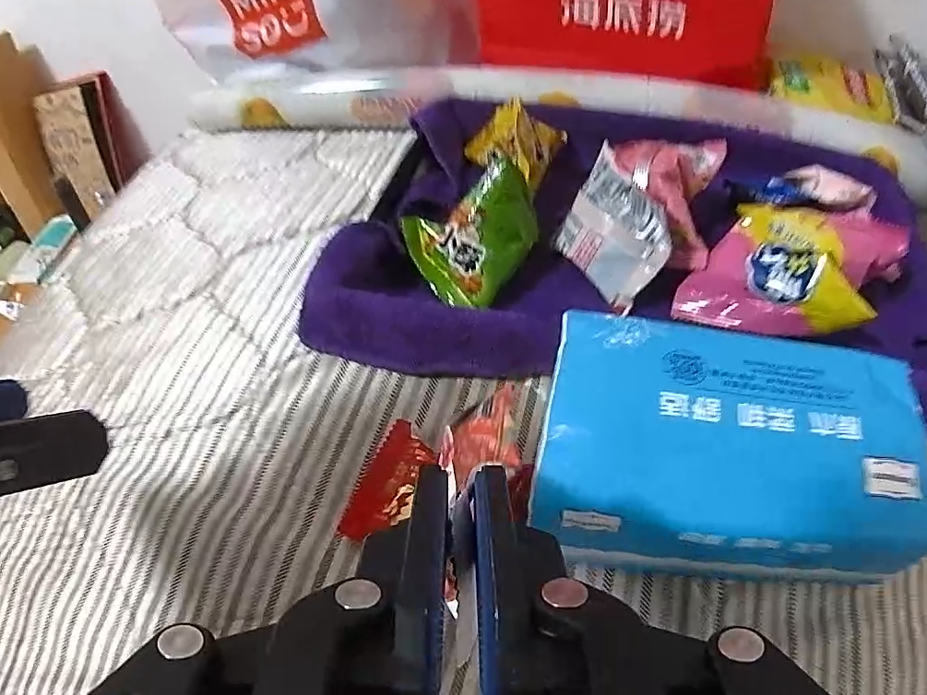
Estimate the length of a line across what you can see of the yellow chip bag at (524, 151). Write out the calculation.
Real size ~ 4.6 cm
Opposite edges: (486, 123), (547, 169)
Size in the image = sqrt((547 - 486)**2 + (169 - 123)**2) = 76 px
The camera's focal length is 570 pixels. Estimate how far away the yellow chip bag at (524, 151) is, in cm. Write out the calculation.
Distance from the camera = focal length * real size / size in the image = 570 * 4.6 / 76 = 34.5 cm
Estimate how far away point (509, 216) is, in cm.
28.0
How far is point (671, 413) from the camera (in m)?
0.180
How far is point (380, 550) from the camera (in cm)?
9.1
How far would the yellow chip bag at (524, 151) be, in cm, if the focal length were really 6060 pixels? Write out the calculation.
Distance from the camera = focal length * real size / size in the image = 6060 * 4.6 / 76 = 366.8 cm
